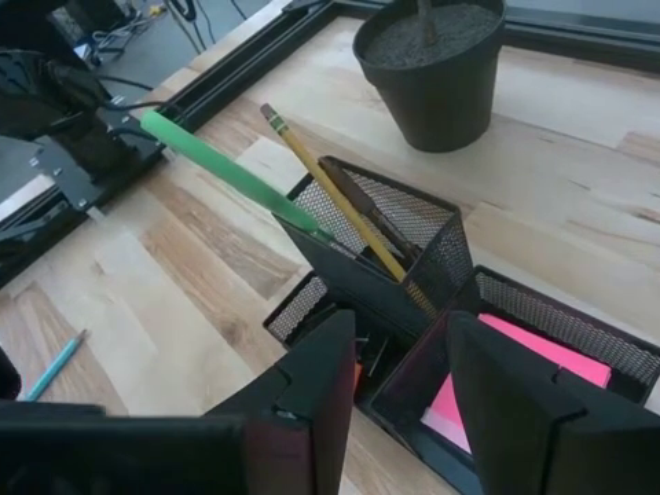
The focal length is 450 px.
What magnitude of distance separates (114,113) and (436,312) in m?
0.52

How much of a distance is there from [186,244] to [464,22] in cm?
31.8

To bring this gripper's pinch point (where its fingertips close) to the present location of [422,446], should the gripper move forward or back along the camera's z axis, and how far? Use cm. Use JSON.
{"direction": "forward", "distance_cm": 14.1}

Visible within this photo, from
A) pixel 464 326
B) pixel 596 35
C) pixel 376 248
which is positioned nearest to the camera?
pixel 464 326

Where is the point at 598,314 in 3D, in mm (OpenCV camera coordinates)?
(166, 41, 263)

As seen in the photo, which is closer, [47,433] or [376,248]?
[47,433]

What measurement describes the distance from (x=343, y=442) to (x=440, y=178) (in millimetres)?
322

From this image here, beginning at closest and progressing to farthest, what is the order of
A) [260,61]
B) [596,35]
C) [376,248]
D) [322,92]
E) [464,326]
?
1. [464,326]
2. [376,248]
3. [596,35]
4. [322,92]
5. [260,61]

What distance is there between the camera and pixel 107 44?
353.6 cm

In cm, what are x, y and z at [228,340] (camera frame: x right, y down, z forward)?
(-7.8, 7.2, 35.5)

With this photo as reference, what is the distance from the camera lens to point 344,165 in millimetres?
273

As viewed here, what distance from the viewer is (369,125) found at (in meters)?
0.46

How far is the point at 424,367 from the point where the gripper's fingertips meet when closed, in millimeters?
154

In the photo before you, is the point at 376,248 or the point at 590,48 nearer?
the point at 376,248

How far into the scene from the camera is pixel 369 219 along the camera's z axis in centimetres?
26.0

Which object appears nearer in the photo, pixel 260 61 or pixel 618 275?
pixel 618 275

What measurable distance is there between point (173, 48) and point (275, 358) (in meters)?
3.29

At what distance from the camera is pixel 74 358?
0.40 m

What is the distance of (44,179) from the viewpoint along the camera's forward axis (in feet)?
2.06

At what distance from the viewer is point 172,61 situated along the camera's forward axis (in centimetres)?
298.6

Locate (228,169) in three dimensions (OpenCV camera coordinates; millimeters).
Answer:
(-46, -35, 208)

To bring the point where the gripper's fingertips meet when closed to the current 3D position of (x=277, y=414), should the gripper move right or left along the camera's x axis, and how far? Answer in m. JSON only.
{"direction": "left", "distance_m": 0.025}

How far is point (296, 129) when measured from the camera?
1.634 feet

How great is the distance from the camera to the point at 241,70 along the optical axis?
0.60 meters

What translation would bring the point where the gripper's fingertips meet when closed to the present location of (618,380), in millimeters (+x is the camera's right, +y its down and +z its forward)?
(134, 51, 116)

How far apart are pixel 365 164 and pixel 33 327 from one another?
1.173 ft
